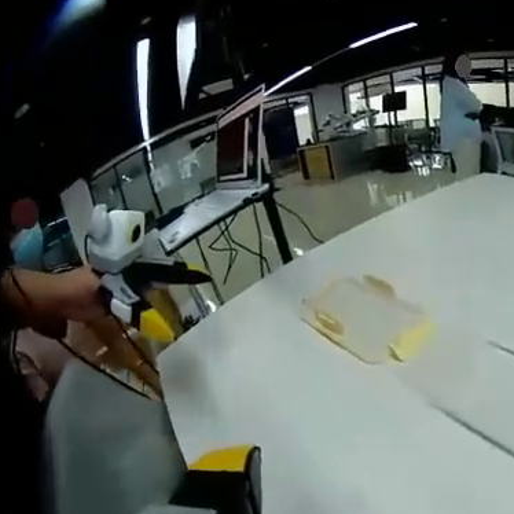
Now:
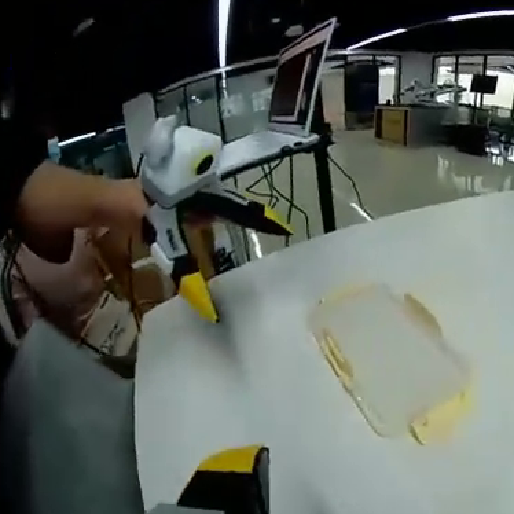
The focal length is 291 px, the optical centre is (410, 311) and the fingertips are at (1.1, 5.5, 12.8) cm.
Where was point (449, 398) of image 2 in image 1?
[414, 329]
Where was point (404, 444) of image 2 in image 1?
[389, 365]
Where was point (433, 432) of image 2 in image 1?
[408, 351]
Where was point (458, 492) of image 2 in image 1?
[435, 383]
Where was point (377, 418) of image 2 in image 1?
[364, 355]
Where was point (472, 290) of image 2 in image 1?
[414, 265]
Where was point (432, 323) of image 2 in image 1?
[388, 290]
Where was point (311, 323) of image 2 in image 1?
[300, 315]
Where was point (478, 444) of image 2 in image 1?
[442, 351]
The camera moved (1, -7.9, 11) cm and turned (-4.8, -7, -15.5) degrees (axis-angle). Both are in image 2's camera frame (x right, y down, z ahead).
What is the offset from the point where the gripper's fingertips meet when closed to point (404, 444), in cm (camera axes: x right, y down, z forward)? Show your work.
Match in image 1: (389, 365)
Lens distortion: too large to triangulate
Depth ≈ 21.7 cm
Right of the camera ≈ -0.5 cm
Down from the camera ≈ 10.7 cm
From the fingertips = (right, down, depth) - fingertips = (-0.5, 10.7, 21.7) - (1.1, 5.5, 12.8) = (-1.6, 5.2, 8.9) cm
If I closed now, would that point be between the fingertips? no
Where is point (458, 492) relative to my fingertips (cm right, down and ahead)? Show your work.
Match in image 1: (435, 383)
Lens distortion: too large to triangulate
Depth ≈ 18.7 cm
Right of the camera ≈ 3.6 cm
Down from the camera ≈ 13.7 cm
From the fingertips = (right, down, depth) - fingertips = (3.6, 13.7, 18.7) - (1.1, 5.5, 12.8) = (2.5, 8.2, 5.9) cm
If I closed now, would that point be between the fingertips? no
